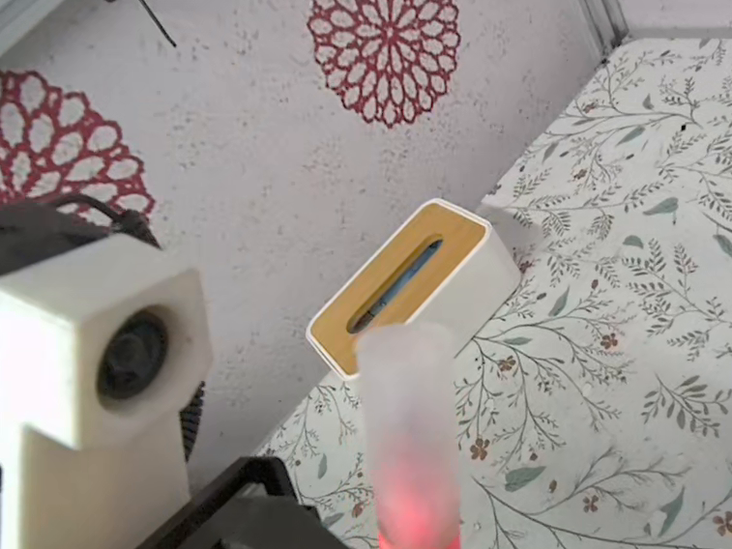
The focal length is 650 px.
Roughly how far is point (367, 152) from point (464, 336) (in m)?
0.25

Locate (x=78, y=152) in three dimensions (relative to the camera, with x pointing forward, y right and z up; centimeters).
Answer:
(62.7, -23.2, 9.1)

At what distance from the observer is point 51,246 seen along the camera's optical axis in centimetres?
14.3

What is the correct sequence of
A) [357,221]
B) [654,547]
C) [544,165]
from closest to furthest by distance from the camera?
[654,547]
[544,165]
[357,221]

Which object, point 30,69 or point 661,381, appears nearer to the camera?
point 661,381

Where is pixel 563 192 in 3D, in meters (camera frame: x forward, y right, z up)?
(0.625, 0.197, 0.075)

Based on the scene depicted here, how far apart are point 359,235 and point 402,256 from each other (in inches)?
5.65

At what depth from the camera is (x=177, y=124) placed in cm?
65.2

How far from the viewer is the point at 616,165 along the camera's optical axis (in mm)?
600

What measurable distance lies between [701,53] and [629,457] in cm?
43.5

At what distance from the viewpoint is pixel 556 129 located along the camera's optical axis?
711 mm

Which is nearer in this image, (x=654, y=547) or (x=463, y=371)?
(x=654, y=547)

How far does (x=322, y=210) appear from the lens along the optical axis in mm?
727

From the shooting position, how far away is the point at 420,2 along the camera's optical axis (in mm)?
716

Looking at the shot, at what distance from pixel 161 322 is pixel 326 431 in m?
0.49

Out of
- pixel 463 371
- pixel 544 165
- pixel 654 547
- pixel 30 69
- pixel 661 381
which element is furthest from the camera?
pixel 544 165

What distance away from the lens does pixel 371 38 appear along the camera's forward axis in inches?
27.77

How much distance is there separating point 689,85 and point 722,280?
25.7 centimetres

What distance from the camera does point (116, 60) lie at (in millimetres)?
622

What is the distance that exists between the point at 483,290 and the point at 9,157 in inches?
15.68

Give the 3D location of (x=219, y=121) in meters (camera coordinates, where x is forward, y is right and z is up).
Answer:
(0.665, -0.126, 0.129)

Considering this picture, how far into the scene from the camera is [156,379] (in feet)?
0.48

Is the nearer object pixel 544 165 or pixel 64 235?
pixel 64 235
